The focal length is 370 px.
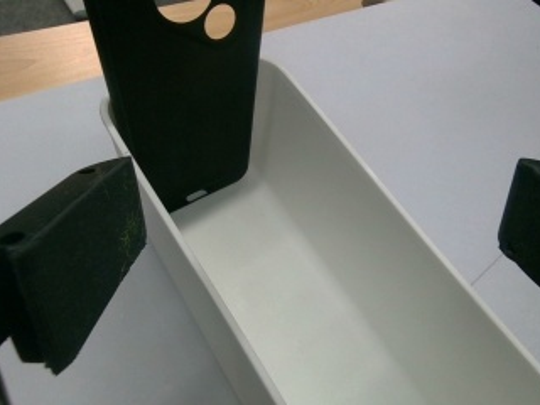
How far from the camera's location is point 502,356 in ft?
0.476

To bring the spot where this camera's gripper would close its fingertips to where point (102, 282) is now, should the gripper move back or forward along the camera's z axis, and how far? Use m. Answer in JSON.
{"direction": "back", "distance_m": 0.030}

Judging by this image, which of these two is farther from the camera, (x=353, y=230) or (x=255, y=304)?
(x=255, y=304)

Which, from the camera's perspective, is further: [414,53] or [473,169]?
[414,53]

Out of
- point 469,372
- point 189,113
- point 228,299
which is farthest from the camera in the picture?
point 228,299

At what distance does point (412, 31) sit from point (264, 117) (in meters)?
0.302

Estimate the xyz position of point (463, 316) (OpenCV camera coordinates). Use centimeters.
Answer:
(8.6, 5.1, 15.5)

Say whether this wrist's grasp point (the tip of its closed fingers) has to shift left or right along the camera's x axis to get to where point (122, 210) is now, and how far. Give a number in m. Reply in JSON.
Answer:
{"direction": "left", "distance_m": 0.046}

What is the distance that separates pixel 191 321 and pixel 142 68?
0.451ft

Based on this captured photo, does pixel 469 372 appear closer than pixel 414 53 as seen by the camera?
Yes

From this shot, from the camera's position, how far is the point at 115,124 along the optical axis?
6.98 inches

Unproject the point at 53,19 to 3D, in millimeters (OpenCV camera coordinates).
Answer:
(-754, -640, 1334)

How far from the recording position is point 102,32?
144 mm

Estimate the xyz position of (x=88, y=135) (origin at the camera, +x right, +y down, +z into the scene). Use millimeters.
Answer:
(-129, -48, 272)

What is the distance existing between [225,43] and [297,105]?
4.9cm

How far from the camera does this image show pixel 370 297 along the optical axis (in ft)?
0.693

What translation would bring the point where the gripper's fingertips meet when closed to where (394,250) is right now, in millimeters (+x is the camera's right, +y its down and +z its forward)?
(48, 28, 71)

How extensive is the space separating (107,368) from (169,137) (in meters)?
0.125

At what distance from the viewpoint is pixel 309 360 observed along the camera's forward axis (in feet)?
0.692

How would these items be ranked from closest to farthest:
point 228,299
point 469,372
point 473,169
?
point 469,372 → point 228,299 → point 473,169

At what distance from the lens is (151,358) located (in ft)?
0.661

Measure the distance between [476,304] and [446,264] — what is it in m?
0.020

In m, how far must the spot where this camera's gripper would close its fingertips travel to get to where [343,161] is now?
0.083

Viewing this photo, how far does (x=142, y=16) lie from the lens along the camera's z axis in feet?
0.491

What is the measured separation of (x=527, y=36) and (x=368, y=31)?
251 mm

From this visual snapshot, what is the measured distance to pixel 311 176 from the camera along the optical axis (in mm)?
216

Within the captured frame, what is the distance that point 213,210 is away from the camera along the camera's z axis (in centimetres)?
25.3
